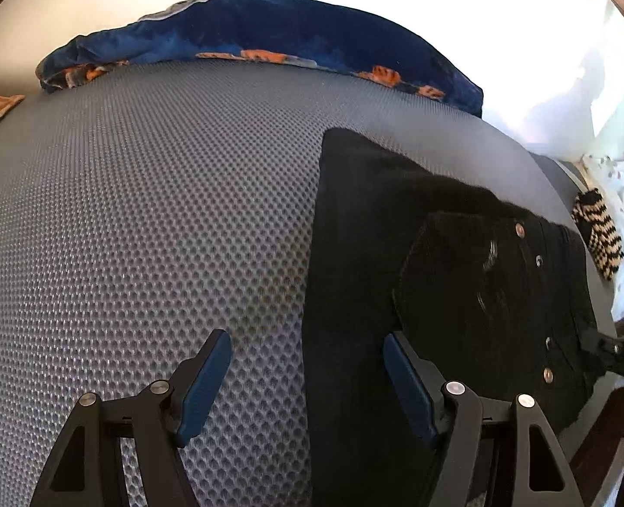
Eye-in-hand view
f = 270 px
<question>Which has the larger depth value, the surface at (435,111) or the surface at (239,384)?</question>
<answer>the surface at (435,111)</answer>
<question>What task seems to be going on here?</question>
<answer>Clothing on a bed or padded surface seems to be being handled, perhaps folded or tidied, with two grippers.</answer>
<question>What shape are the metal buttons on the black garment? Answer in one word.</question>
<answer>Round</answer>
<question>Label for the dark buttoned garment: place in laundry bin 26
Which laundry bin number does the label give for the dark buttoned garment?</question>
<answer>The label says it should go in laundry bin 26.</answer>
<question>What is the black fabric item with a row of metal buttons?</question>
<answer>A black garment</answer>
